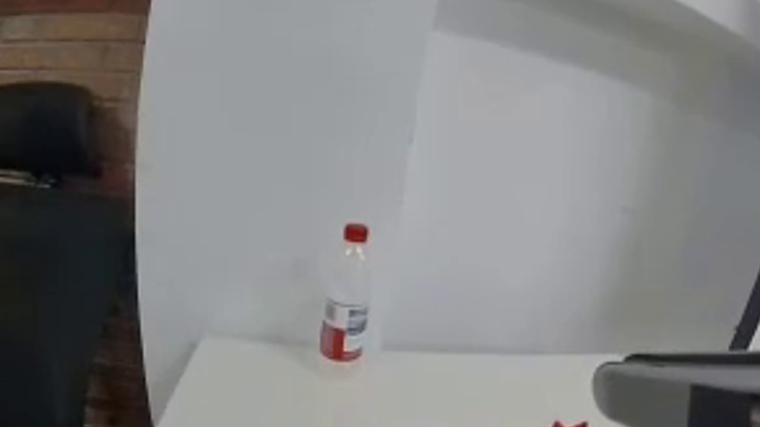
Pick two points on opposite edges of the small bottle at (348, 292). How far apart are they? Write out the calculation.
Physical size ≈ 18.7 cm
Edge pixels: (338, 362), (358, 226)
Apparent size = sqrt((358 - 338)^2 + (362 - 226)^2) = 137 px
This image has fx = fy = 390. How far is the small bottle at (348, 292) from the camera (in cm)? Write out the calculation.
Depth = focal length * physical size / apparent size = 390 * 18.7 / 137 = 53.2 cm
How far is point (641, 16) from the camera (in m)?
0.681
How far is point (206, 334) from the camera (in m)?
0.591
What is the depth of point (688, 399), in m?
0.124
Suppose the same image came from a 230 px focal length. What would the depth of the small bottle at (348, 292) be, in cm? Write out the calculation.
Depth = focal length * physical size / apparent size = 230 * 18.7 / 137 = 31.4 cm
